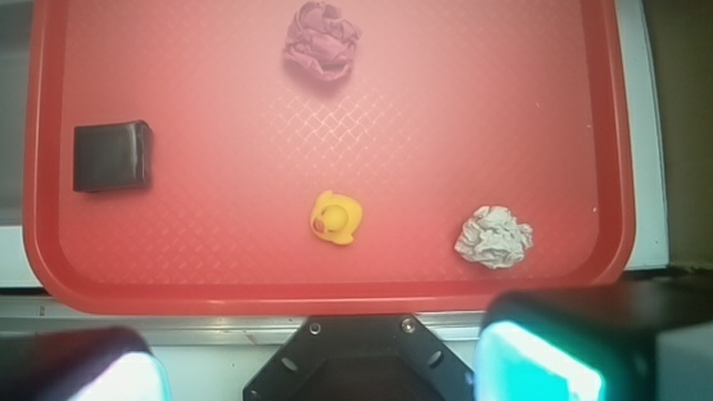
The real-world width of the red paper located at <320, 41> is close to 50mm.
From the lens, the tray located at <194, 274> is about 286mm away.
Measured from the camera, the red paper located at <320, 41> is 279mm away.
